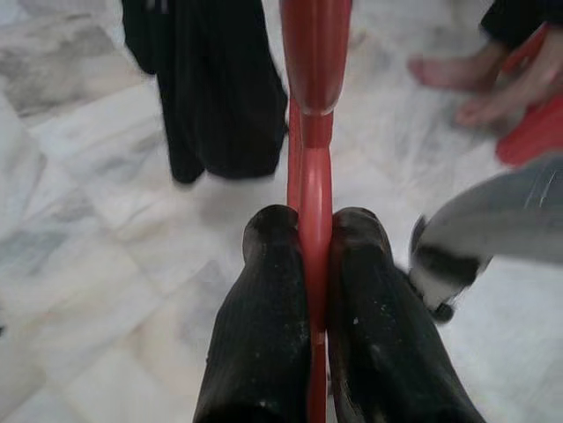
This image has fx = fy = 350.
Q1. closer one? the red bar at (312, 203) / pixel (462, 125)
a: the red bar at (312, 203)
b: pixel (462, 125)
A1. a

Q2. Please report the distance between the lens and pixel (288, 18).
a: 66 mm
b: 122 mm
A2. a

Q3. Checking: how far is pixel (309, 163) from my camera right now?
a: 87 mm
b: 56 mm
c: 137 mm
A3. a

